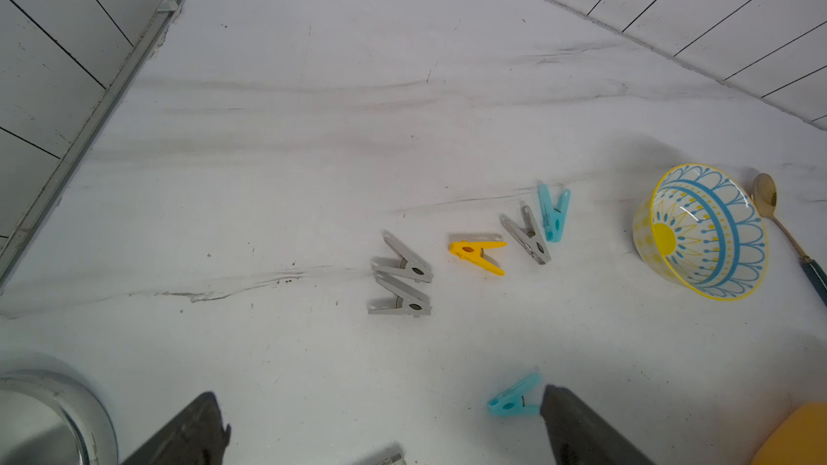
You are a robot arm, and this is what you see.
what depth is the bowl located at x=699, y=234 at
1) 17.4 centimetres
2) 34.4 centimetres
2) 34.4 centimetres
left or right to line up w/ the bowl?
1) right
2) left
1) right
Is the yellow peg located at x=468, y=250 at a distance of less than 10 centimetres from the tips of the gripper fingers?
1) Yes
2) No
2) No
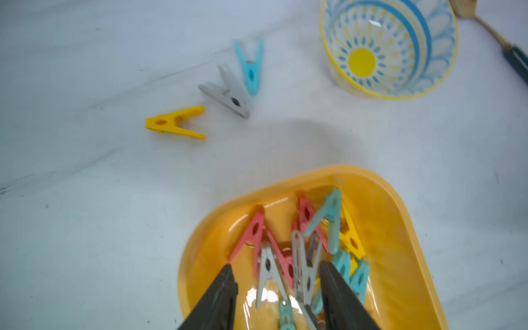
what depth is the yellow clothespin located at x=164, y=123 at
1) 10.1 centimetres
2) 17.8 centimetres
2) 17.8 centimetres
left or right to line up w/ the grey clothespin located at x=231, y=96?
1) left
2) right
1) left
Is the teal-blue clothespin located at x=250, y=65 at a distance of less than 10 centimetres from the tips of the gripper fingers?
1) No
2) Yes
1) No
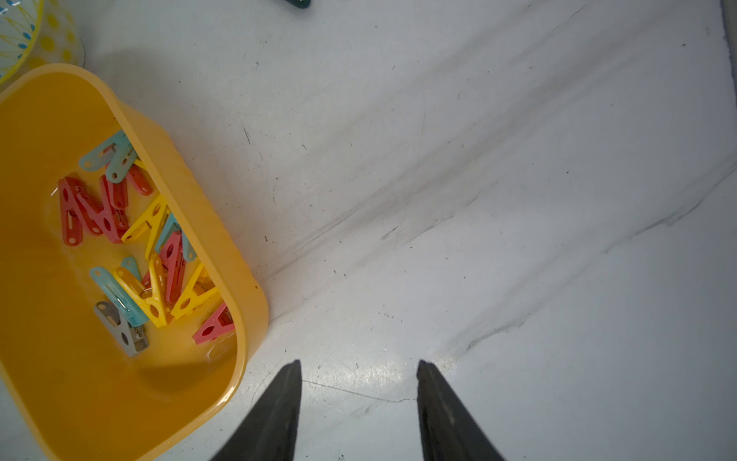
what depth is the red peg located at x=172, y=255 at
1) 11.3 centimetres
2) 21.5 centimetres
2) 21.5 centimetres
left or right to line up w/ the red clothespin located at x=75, y=216?
1) left
2) right
1) left
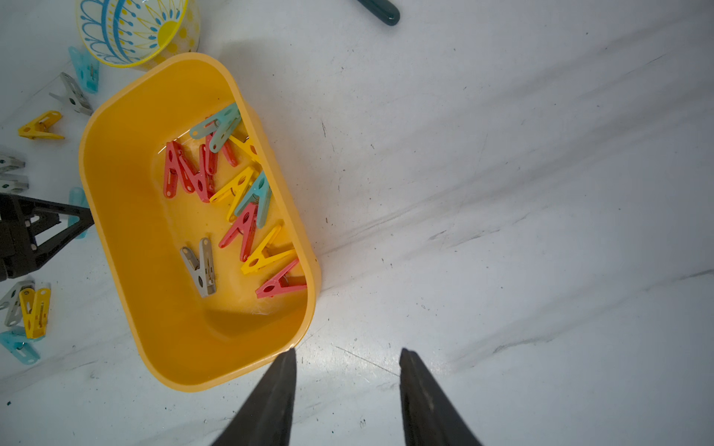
what depth is the red peg located at x=174, y=151 at
1) 26.6 centimetres
2) 13.8 centimetres
1) 26.6 centimetres
left or right to line up w/ the red peg located at x=174, y=151?
1) left
2) right
1) left
